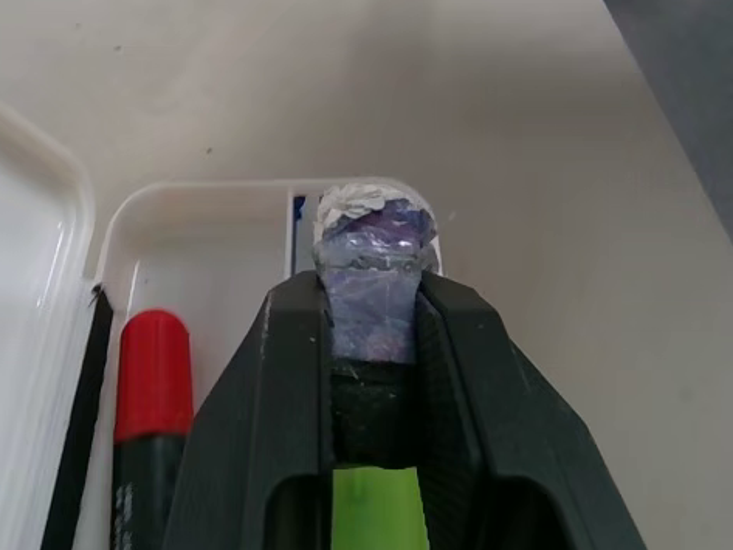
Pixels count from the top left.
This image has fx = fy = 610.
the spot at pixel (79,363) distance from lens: 13.6 cm
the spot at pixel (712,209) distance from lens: 19.1 cm
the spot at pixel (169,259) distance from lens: 16.7 cm
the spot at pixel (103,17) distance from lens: 23.0 cm
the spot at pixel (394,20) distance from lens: 23.0 cm
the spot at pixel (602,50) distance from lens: 22.6 cm
